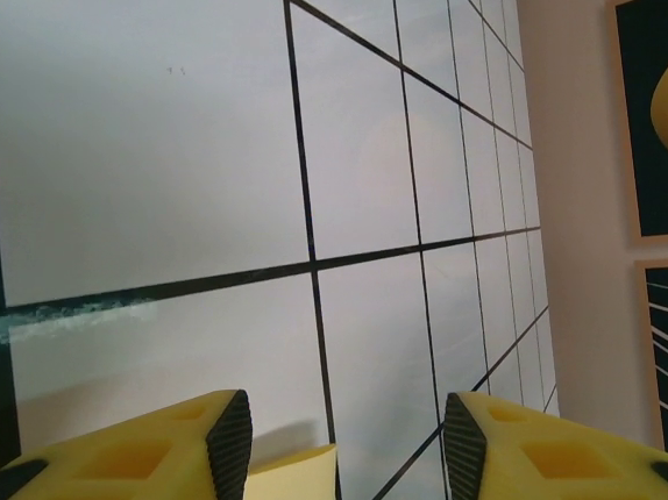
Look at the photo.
Looking through the camera, the spot at pixel column 86, row 13 is about 0.103m away.
From the look of it, the spot at pixel column 436, row 330 is 0.259m from the camera.
Straight-line distance, the spot at pixel column 231, row 22 to the spot at pixel column 563, row 371: 0.652m.
The straight-line distance between the spot at pixel column 436, row 330 and the spot at pixel column 86, row 13 is 0.217m.
Relative to the camera, the spot at pixel column 405, row 43 sits at a depth of 0.256m.
Of the spot at pixel column 519, row 49 and the spot at pixel column 109, row 79, the more remote from the camera is the spot at pixel column 519, row 49.
The distance from the camera to the spot at pixel column 231, row 22 is 0.141m.
The distance from the camera to the spot at pixel column 563, row 371 is 0.635m.
